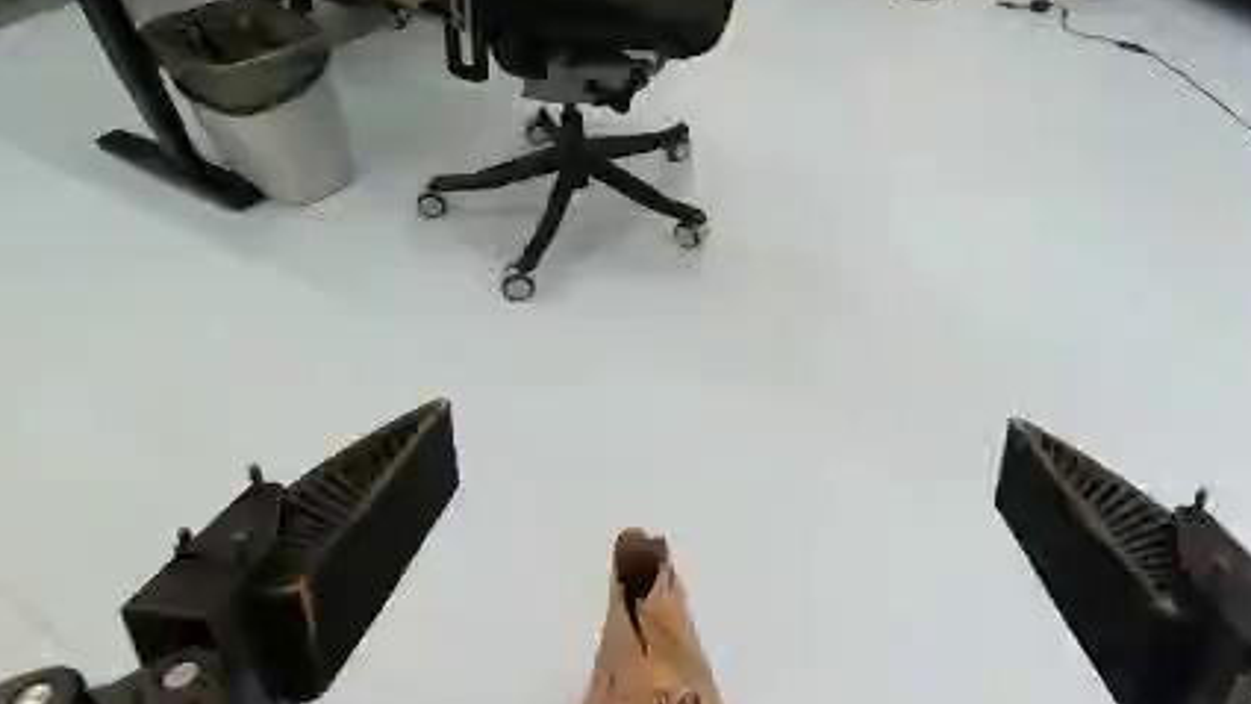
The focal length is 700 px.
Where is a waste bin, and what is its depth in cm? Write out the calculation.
Location: (260, 128)
Endpoints: (212, 3), (334, 191)
Span in the image = √((334 - 212)² + (191 - 3)²) = 224 px
True span ≈ 49.8 cm
Depth = focal length × true span / span in the image = 700 × 49.8 / 224 = 155.6 cm
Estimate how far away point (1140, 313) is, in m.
1.46
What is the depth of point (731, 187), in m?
1.79
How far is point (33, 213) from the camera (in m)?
1.66
